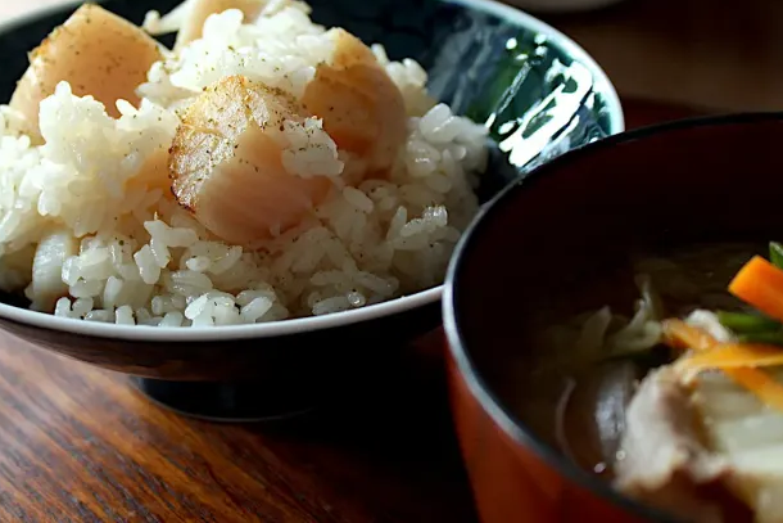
The camera is separated from the seared scallop piece at (x=241, y=162) by 31 centimetres.
